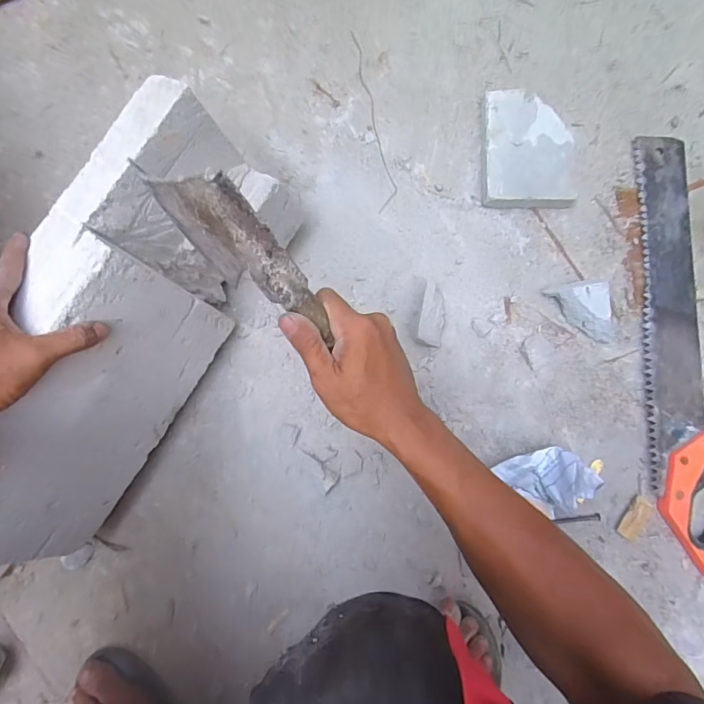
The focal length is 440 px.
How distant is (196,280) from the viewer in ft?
1.731

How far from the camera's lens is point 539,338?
576 mm

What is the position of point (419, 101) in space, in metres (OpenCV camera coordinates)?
(0.096, -0.355, 0.624)

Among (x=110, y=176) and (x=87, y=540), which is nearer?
(x=110, y=176)

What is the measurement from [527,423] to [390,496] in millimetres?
199

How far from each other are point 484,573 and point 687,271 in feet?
1.647

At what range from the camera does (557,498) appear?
52.0cm

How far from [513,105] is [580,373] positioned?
1.205 ft

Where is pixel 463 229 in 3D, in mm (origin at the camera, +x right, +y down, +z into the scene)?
(152, -167, 600)

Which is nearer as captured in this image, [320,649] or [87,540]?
[320,649]

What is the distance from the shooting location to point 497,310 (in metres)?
0.584

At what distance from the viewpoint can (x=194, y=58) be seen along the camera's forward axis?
2.071ft

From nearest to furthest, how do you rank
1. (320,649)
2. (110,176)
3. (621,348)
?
(320,649), (110,176), (621,348)

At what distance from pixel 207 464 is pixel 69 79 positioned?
57.2 cm

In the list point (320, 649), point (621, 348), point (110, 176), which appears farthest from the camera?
point (621, 348)

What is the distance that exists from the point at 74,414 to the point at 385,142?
0.512m

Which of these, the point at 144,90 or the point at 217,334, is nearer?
the point at 144,90

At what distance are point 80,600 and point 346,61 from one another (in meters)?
0.800

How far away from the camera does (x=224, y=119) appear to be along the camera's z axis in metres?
0.615

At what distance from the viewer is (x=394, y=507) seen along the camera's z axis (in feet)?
1.846

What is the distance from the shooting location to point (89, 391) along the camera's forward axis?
426mm

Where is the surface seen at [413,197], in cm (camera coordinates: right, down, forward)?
(8.5, -21.2, 60.6)

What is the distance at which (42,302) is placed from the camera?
382 millimetres
